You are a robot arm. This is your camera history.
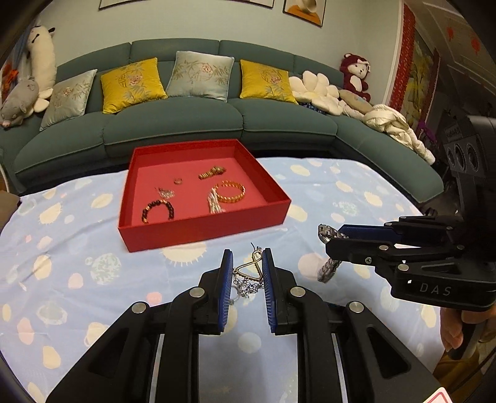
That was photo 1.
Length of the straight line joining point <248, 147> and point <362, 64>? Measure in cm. 185.7
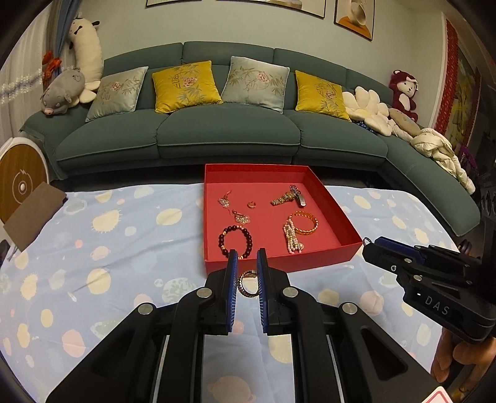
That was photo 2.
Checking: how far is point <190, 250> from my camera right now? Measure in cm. 28.4
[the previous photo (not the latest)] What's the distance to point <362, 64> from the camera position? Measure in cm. 142.9
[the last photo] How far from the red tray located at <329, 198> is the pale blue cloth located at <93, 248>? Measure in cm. 45.5
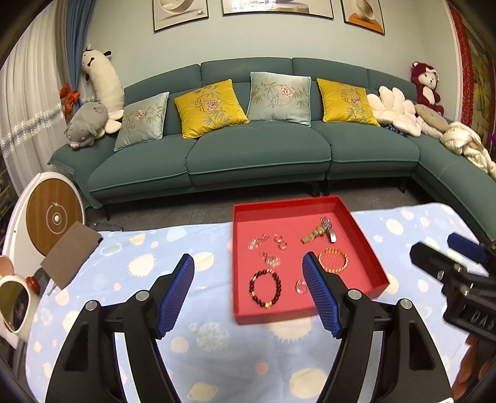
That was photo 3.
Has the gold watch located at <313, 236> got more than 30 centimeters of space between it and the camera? Yes.
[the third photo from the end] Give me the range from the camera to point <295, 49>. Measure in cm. 135.3
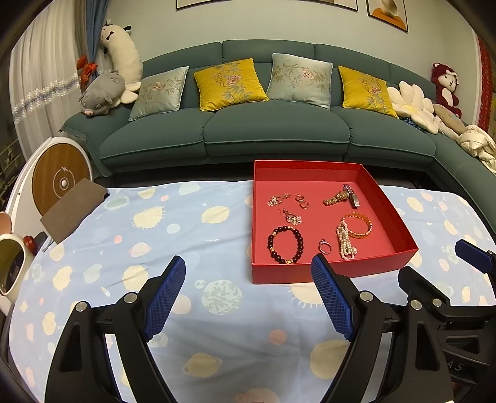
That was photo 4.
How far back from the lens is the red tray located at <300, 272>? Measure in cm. 21.0
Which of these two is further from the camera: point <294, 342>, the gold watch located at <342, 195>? gold watch located at <342, 195>
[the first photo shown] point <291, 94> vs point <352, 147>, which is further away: point <291, 94>
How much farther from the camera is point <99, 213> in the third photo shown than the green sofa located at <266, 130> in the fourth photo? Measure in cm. 39.4
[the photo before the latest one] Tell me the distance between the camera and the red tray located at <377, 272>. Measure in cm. 25.7
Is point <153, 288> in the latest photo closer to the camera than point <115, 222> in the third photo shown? Yes.
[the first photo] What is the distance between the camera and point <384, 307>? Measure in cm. 20.1
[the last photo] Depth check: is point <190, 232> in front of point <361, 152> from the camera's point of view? Yes.
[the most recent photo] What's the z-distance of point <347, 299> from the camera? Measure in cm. 6.8
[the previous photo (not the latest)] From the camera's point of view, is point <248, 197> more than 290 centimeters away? No.
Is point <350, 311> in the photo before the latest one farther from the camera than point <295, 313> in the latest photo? No.
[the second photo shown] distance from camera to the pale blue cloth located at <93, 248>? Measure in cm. 25.0
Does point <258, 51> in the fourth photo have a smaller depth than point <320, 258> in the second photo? No.
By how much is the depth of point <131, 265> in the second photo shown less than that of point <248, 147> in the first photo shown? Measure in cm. 80.8
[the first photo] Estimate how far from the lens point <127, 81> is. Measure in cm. 81.5
